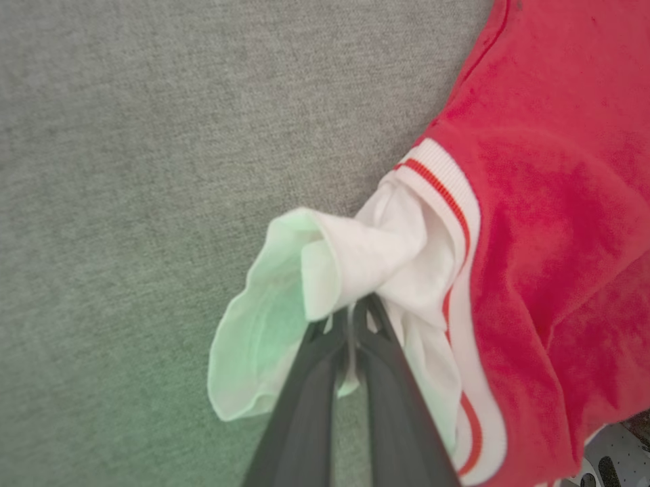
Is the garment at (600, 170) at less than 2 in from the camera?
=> No
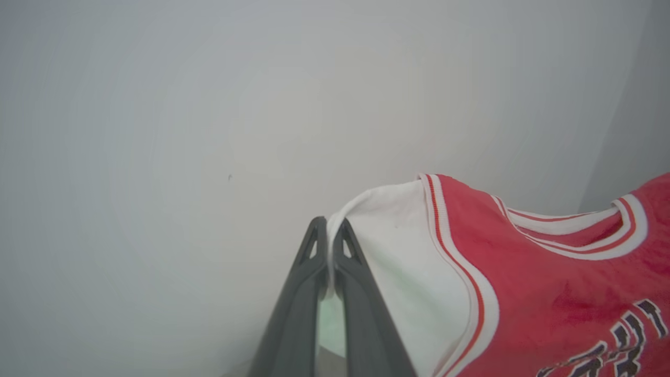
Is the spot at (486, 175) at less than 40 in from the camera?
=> Yes
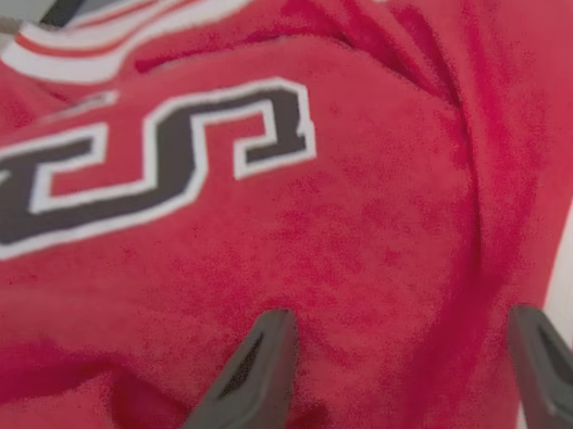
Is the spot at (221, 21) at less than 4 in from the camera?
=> No
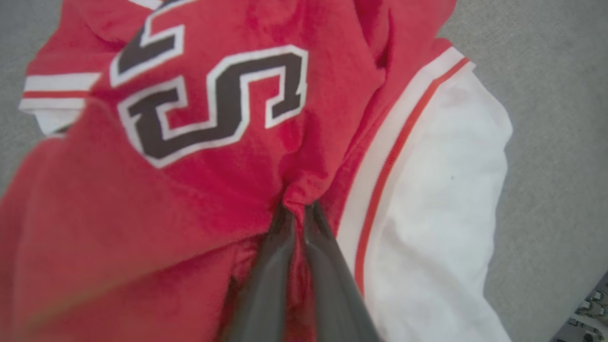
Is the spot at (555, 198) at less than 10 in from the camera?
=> Yes
